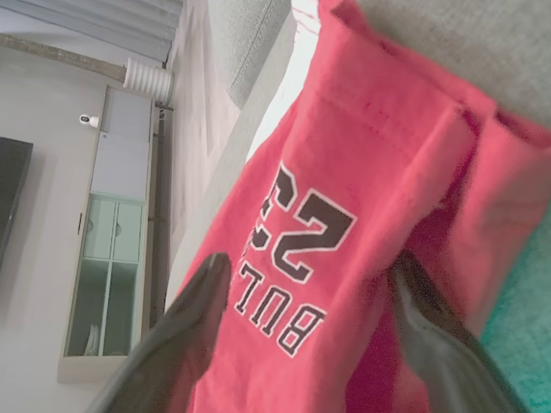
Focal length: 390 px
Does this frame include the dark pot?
no

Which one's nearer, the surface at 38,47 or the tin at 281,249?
not in view

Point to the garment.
350,232

